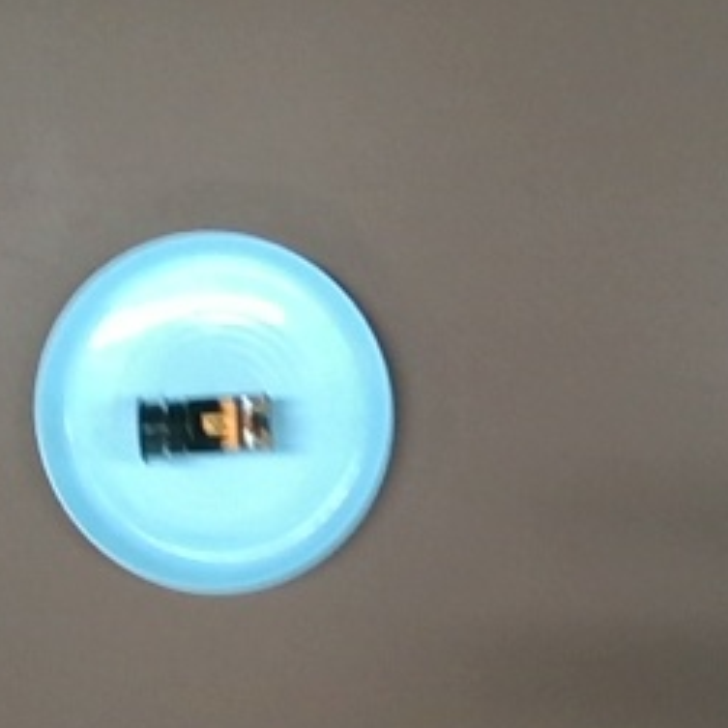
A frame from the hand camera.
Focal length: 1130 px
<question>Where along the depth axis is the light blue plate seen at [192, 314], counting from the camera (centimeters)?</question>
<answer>58cm</answer>
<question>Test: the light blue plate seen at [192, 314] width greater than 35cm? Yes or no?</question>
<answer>no</answer>
